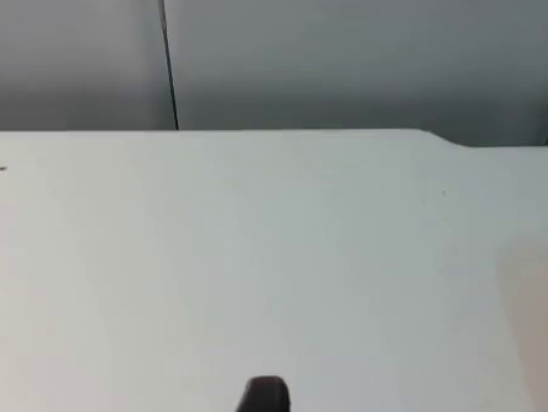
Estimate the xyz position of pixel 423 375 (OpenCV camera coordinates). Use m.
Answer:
(0.114, 0.129, 0.571)

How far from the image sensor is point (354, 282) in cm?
63.6

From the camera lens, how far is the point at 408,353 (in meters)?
0.585

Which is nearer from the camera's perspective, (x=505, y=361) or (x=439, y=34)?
(x=505, y=361)

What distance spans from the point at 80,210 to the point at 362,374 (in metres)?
0.306

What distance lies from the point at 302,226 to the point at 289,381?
161 mm

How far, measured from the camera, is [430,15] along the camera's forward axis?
741 millimetres

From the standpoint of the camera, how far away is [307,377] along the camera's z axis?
573 millimetres

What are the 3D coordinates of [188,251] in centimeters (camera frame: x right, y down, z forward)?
(-7.6, 4.1, 66.4)

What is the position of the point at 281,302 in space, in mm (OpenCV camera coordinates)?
(6, 80, 623)

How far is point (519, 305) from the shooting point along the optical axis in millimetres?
615

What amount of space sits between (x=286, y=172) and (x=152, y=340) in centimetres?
22.3

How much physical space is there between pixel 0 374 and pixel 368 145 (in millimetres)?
401

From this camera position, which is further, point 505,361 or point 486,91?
point 486,91

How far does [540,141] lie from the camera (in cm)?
85.4

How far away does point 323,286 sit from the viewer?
0.634 meters

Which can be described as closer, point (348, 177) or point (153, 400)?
point (153, 400)

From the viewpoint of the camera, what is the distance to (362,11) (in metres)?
0.743

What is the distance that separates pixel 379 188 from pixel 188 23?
256 mm

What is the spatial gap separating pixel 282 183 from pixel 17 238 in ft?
0.809

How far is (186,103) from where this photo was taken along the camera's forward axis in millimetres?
843
